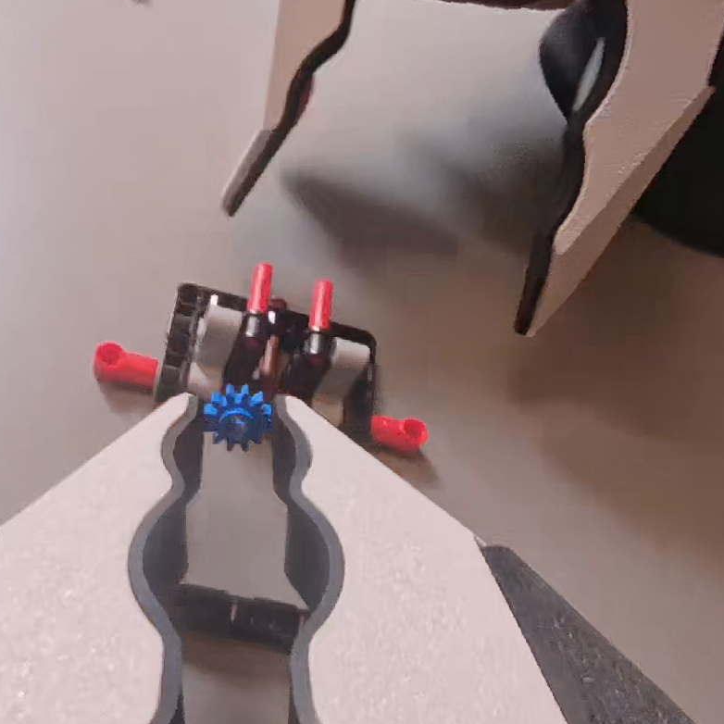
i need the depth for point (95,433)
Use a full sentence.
The depth at point (95,433) is 6.7 inches.
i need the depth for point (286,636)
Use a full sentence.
The depth at point (286,636) is 6.3 inches.
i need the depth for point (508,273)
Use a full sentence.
The depth at point (508,273) is 10.2 inches.
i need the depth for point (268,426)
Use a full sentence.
The depth at point (268,426) is 5.8 inches.
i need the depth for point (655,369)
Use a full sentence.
The depth at point (655,369) is 10.2 inches.
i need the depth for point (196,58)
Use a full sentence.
The depth at point (196,58) is 10.1 inches.
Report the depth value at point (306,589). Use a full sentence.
Point (306,589) sits 4.1 inches from the camera.
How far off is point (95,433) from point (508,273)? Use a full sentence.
Going straight from point (508,273) to point (95,433) covers 5.8 inches.
